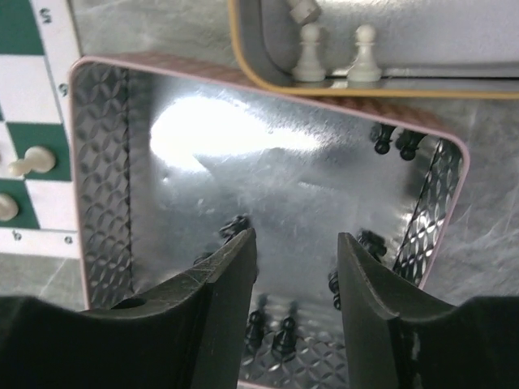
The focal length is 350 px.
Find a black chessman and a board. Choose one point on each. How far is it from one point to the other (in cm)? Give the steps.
Black chessman: pixel (284, 344), depth ≈ 23.5 cm
Board: pixel (19, 53), depth ≈ 18.9 cm
Difference across the image ≈ 22.6 cm
Depth difference = 23.5 - 18.9 = 4.6 cm
Straight-line distance = sqrt(difference across the image^2 + depth difference^2) = sqrt(22.6^2 + 4.6^2) = 23.1 cm
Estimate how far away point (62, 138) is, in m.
0.207
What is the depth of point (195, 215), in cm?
22.0
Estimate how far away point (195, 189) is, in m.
0.212
